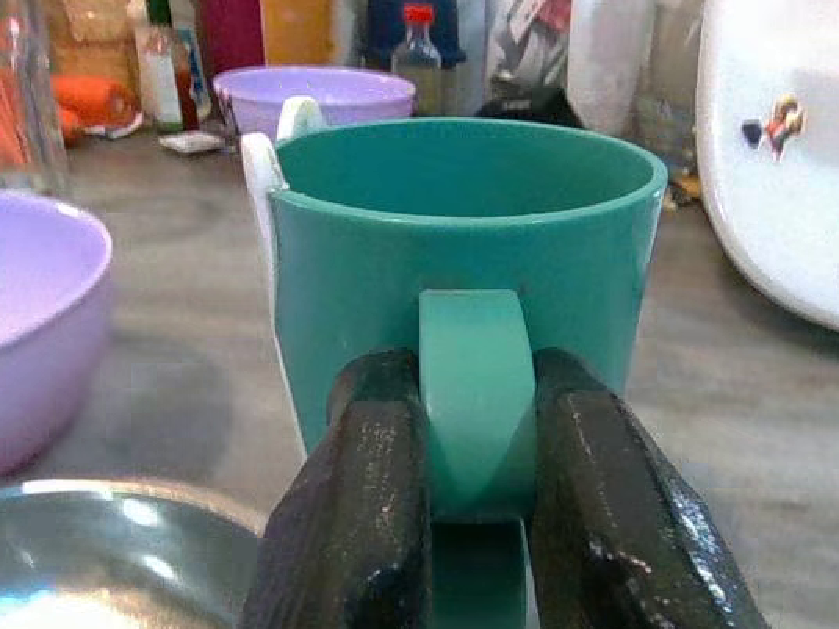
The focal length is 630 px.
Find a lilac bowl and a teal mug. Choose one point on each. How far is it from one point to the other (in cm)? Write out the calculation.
Lilac bowl: at (35, 254), depth ≈ 22.1 cm
Teal mug: at (473, 244), depth ≈ 9.3 cm
Offset across the image ≈ 15.2 cm
Depth offset = 22.1 - 9.3 = 12.8 cm
Total distance = sqrt(offset across the image^2 + depth offset^2) = sqrt(15.2^2 + 12.8^2) = 19.9 cm
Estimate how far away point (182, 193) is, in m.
0.436
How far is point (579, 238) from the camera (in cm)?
9.7
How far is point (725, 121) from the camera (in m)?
0.292
